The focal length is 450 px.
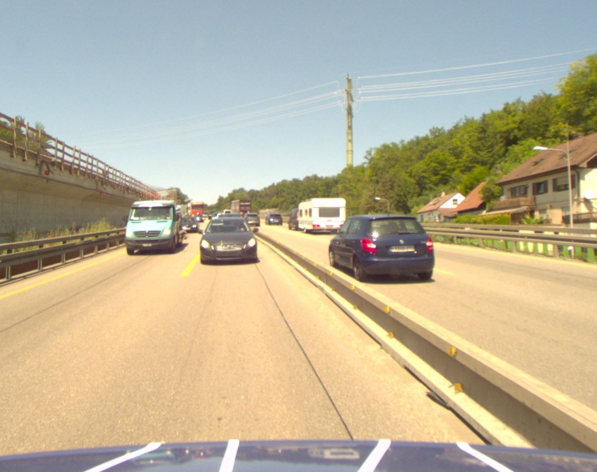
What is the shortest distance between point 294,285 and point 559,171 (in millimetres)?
41534

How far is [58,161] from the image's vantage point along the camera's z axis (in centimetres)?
2149

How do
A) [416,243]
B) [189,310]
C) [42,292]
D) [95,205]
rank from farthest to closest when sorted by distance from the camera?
[95,205], [42,292], [416,243], [189,310]

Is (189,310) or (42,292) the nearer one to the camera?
(189,310)

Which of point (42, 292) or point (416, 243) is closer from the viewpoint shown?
point (416, 243)

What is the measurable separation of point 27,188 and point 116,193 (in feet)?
52.3

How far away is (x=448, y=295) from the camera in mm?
9220

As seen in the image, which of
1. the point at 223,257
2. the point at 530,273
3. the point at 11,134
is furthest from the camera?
the point at 11,134

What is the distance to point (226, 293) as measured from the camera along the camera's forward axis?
30.8 feet

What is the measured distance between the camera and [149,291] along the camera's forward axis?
31.7ft

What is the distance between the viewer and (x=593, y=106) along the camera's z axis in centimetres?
8733

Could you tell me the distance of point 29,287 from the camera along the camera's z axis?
33.8ft

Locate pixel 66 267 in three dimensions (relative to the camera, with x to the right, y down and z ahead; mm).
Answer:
(-8097, 1099, 14406)

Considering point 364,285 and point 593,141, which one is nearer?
point 364,285

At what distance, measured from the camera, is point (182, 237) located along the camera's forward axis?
70.1 ft

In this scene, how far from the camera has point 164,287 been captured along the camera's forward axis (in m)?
10.1

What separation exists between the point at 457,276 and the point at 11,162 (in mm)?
17087

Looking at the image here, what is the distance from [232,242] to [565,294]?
28.2 feet

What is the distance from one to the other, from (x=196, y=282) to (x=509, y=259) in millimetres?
9908

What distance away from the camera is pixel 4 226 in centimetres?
1796

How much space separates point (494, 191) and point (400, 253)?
53913 millimetres

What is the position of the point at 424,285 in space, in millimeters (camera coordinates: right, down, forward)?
(1986, 827, 7908)

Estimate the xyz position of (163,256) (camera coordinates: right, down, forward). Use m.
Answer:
(-5.63, 0.84, 17.49)
